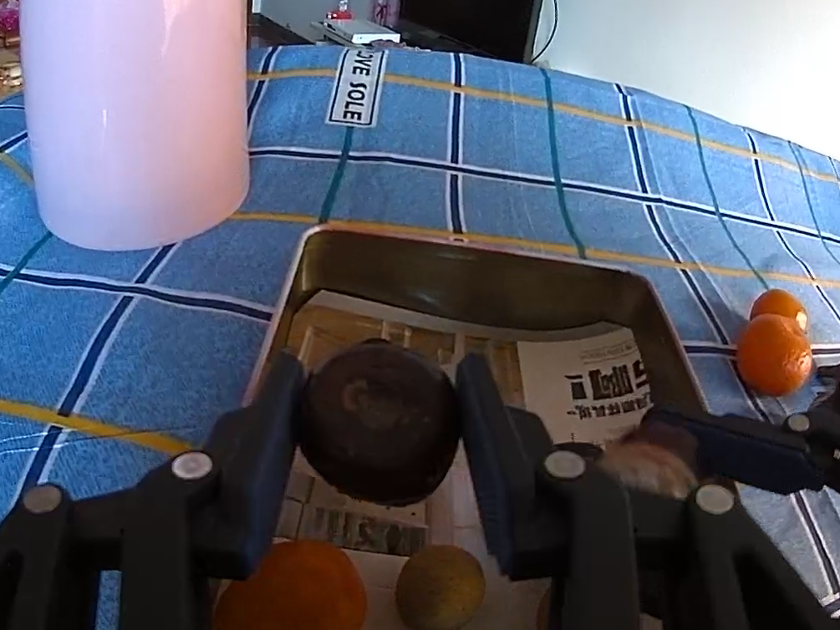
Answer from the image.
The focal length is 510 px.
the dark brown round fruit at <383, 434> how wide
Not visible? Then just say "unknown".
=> Roughly 35 mm.
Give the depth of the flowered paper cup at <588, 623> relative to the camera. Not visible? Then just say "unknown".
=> unknown
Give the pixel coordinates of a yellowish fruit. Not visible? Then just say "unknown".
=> <441, 588>
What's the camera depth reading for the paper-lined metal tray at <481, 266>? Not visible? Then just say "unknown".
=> It's about 210 mm away.
